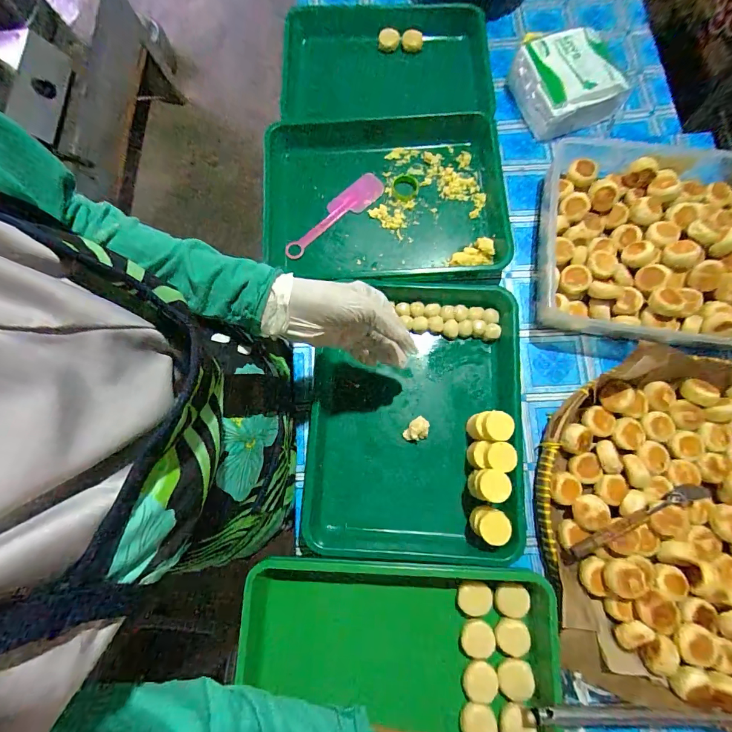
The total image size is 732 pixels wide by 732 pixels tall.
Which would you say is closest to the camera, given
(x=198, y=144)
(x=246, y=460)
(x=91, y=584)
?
(x=91, y=584)

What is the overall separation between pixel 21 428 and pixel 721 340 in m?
0.674

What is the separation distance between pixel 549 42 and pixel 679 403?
0.605 metres

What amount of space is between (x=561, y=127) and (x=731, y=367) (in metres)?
0.444

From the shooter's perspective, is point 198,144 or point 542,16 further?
point 198,144

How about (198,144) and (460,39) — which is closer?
(460,39)

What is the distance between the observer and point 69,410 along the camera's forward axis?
0.158 metres

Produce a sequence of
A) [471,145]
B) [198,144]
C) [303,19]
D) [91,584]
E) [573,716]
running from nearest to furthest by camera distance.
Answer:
[91,584] < [573,716] < [471,145] < [303,19] < [198,144]

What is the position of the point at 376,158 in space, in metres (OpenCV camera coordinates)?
(0.017, -0.338, 0.604)

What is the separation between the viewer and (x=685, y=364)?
502 mm

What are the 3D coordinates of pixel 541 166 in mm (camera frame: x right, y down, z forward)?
(277, -315, 587)

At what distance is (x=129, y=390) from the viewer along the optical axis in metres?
0.190

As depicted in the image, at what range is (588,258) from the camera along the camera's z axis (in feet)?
1.682

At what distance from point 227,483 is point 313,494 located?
0.635 ft

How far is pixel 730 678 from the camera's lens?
0.418 meters

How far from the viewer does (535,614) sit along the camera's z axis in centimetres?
43.3

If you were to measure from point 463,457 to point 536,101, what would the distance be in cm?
57.0

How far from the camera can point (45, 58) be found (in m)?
0.975

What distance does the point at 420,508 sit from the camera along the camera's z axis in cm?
49.6

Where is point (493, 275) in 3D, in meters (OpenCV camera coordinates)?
(0.193, -0.136, 0.560)

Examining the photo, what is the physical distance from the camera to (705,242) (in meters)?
0.518

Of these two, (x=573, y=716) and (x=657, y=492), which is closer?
(x=573, y=716)

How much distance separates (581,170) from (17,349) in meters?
0.671
